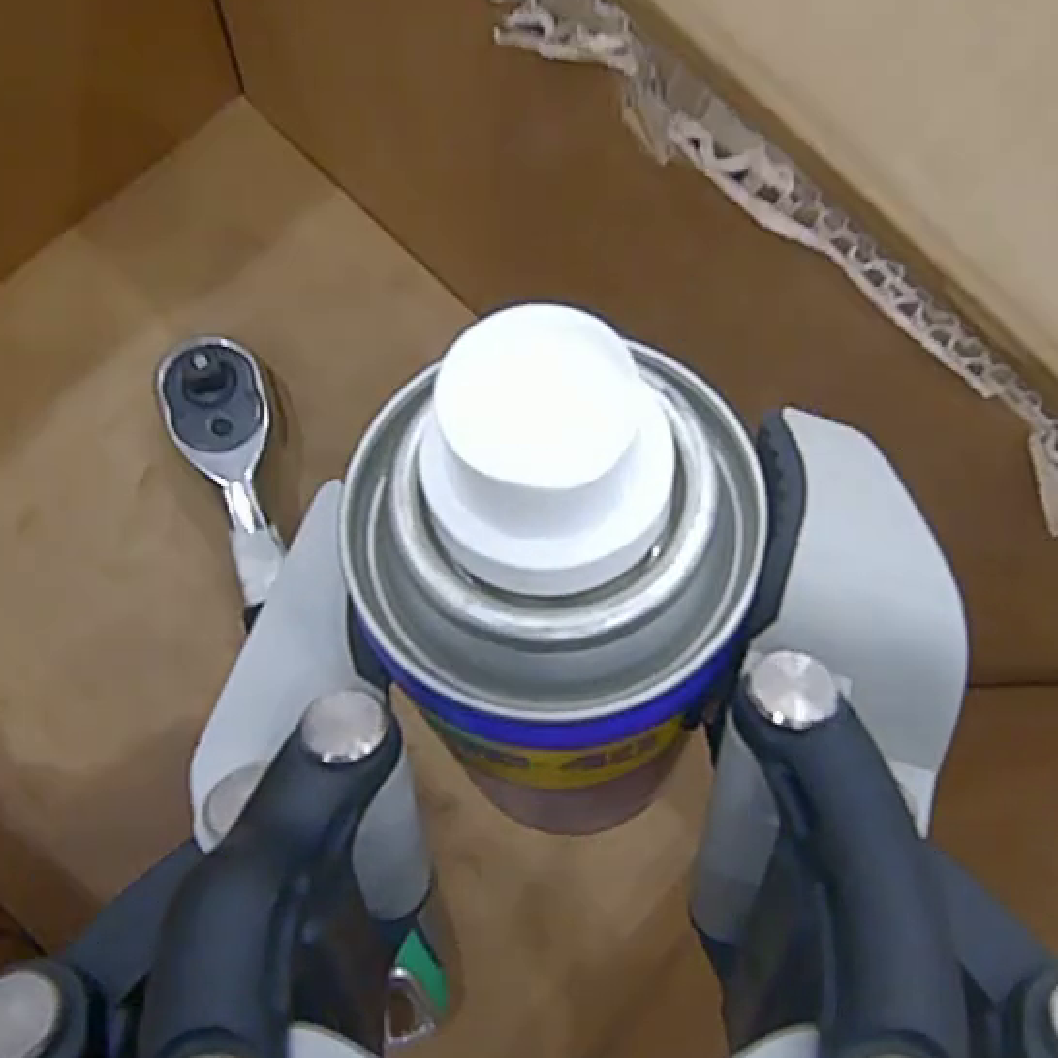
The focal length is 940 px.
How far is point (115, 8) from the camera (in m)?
0.236
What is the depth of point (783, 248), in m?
0.167
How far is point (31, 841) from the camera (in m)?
0.254
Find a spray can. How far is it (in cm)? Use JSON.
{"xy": [551, 514], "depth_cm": 7.9}
